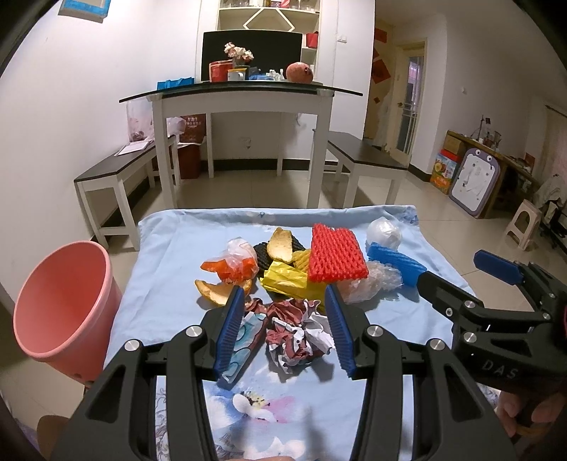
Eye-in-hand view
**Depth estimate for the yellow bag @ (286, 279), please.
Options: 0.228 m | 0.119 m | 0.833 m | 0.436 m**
0.228 m

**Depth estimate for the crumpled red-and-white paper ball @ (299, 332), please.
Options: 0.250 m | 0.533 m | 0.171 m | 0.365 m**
0.171 m

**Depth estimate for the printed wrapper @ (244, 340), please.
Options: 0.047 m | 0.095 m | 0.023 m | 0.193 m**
0.193 m

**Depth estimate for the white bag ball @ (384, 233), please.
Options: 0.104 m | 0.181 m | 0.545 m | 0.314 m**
0.314 m

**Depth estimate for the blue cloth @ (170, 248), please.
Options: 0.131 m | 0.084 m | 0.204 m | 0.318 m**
0.318 m

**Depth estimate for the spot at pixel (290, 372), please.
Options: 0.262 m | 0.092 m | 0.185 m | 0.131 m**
0.185 m

